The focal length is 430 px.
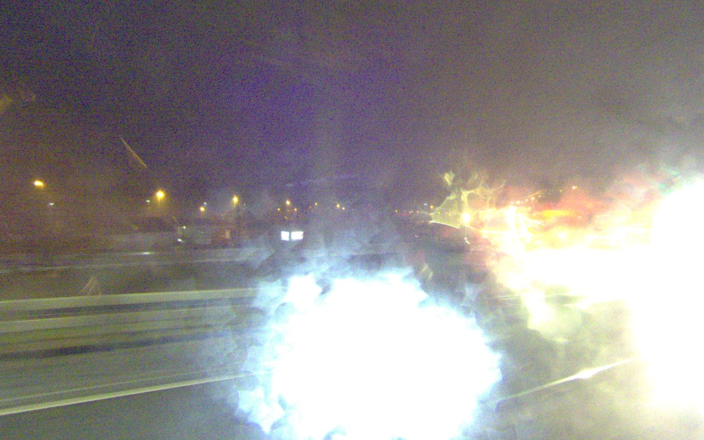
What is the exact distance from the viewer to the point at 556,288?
3.91 meters

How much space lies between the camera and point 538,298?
385 centimetres

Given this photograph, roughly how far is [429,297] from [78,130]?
10.5m

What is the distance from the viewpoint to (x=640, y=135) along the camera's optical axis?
44.6 feet

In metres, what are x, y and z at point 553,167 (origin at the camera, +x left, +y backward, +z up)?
(-10.49, -22.67, 2.61)

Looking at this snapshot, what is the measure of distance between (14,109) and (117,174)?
97.3 inches

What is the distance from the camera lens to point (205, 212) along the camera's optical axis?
10017 mm

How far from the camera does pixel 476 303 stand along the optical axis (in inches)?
143

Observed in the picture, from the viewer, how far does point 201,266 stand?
891cm

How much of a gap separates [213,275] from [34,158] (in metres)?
5.19

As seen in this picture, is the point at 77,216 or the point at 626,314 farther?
the point at 77,216

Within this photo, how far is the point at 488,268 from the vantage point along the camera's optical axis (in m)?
5.69

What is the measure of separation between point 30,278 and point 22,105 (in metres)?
4.73

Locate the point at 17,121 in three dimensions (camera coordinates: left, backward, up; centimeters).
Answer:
(862, -1085, 244)

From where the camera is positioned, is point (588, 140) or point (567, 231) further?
point (567, 231)

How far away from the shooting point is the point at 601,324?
4.08 meters

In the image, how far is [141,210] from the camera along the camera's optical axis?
9088 mm

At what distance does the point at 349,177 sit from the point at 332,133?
11703 mm

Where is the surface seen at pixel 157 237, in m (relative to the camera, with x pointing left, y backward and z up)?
(4.24, -9.16, -0.37)

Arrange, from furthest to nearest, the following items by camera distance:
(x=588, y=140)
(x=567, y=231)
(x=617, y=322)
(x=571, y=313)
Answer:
(x=567, y=231) → (x=588, y=140) → (x=617, y=322) → (x=571, y=313)

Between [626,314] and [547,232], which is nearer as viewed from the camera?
[626,314]

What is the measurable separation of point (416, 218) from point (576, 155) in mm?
6468

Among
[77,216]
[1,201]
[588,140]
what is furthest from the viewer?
[588,140]
